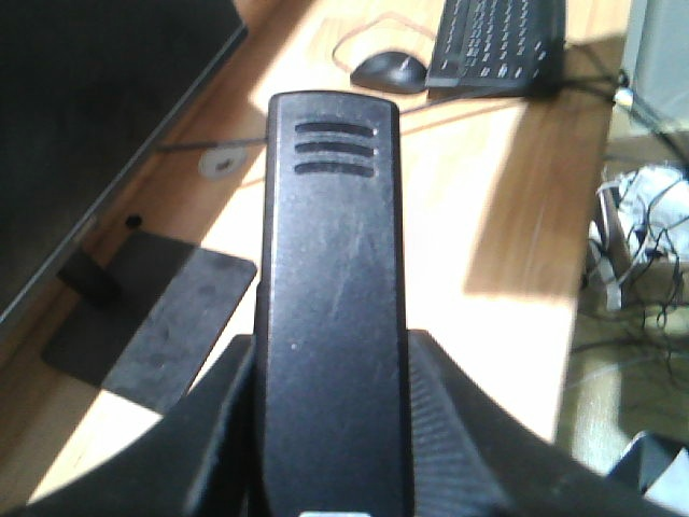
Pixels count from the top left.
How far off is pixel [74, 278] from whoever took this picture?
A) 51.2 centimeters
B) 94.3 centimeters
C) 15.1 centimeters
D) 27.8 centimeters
A
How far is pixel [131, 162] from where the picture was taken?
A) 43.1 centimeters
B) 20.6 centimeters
A
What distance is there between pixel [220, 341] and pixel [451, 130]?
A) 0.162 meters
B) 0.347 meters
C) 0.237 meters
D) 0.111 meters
B
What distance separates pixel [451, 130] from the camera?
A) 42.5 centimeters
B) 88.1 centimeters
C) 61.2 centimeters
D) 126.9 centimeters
C
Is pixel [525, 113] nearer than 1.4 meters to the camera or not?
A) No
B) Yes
B
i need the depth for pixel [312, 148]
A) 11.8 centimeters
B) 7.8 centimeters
A
